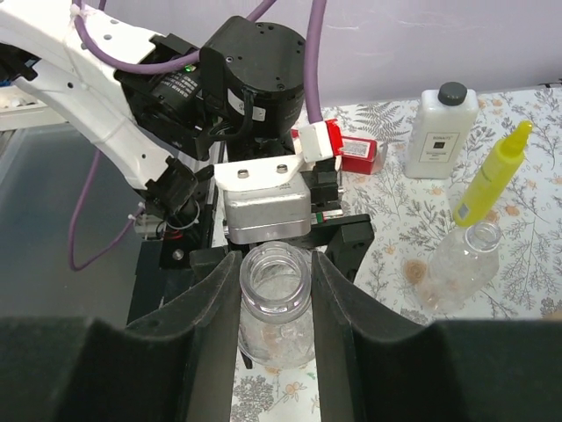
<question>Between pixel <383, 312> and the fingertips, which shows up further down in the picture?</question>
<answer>pixel <383, 312></answer>
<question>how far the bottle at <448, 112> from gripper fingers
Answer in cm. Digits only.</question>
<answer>43.6</answer>
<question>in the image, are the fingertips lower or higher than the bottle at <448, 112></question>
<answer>lower</answer>
